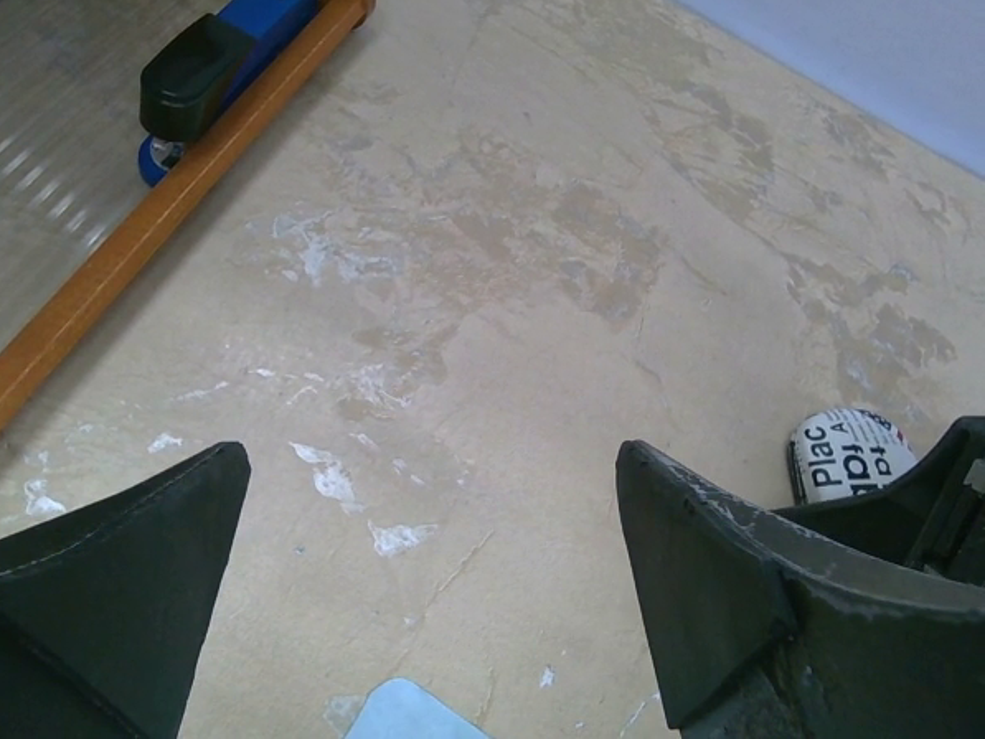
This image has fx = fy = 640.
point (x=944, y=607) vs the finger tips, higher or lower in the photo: lower
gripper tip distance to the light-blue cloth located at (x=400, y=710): 0.161 m
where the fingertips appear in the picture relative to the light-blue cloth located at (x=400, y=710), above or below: above
